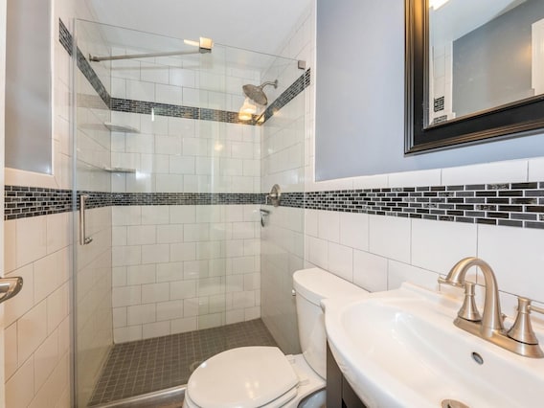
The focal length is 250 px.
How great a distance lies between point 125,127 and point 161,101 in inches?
13.5

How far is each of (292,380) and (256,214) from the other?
137 centimetres

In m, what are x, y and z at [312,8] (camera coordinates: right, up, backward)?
(0.26, 1.23, -1.54)

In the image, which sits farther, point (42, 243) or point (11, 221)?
point (42, 243)

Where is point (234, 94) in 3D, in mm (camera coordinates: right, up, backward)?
(-301, 881, -1980)

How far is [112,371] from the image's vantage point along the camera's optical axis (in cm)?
167

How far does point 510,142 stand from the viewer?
63 centimetres

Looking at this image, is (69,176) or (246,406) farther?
(69,176)

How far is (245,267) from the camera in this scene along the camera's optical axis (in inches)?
84.8

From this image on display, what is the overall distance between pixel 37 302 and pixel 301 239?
53.4 inches

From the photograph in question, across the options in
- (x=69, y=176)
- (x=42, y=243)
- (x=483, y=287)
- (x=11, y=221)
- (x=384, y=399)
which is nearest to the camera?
(x=384, y=399)

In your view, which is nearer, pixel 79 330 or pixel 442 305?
pixel 442 305

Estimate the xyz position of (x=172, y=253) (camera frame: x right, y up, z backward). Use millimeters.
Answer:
(-781, -390, -1960)

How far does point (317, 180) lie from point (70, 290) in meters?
1.52

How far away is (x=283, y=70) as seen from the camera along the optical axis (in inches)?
74.1

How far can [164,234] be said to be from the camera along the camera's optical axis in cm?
196

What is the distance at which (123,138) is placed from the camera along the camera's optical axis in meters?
1.90

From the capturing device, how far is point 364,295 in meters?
0.82

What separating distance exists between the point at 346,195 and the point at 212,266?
1.28m

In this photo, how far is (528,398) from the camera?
471mm

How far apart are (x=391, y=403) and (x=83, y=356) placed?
1761 mm

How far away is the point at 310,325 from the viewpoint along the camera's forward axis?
1107 millimetres

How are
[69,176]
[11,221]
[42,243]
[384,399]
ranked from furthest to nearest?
[69,176]
[42,243]
[11,221]
[384,399]
